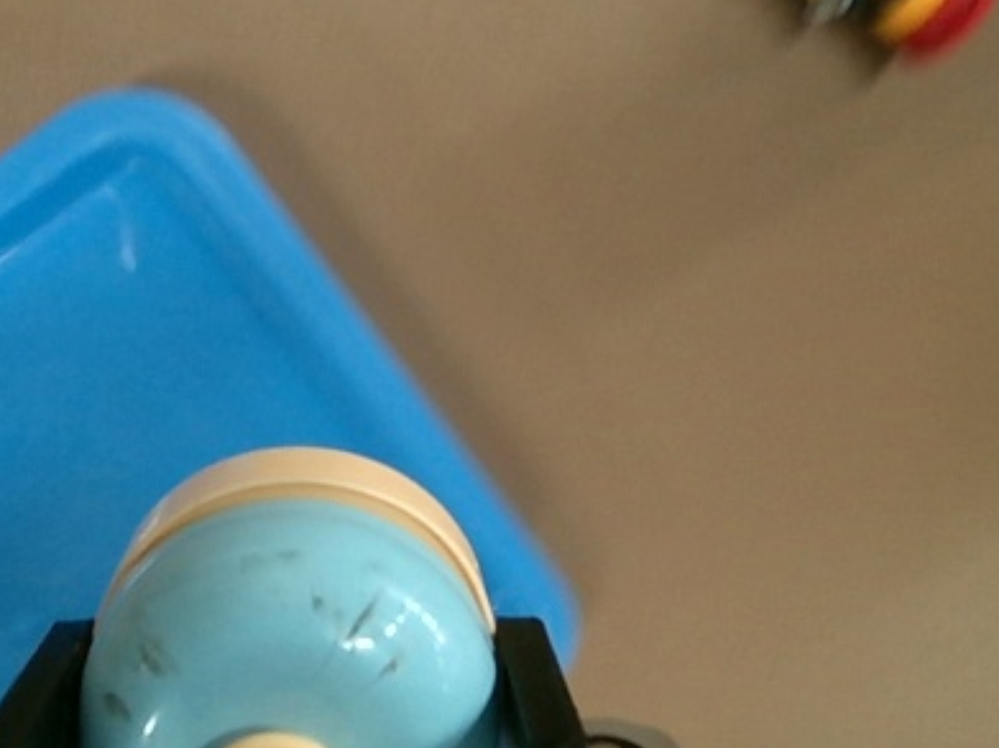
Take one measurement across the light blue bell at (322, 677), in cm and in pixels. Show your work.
Actual size ≈ 5.4 cm
Endpoints: (83, 677), (496, 677)
Size in the image = 496 - 83 = 413 px
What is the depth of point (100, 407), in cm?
34.2
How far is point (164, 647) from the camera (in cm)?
12.0
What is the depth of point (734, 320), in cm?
36.5
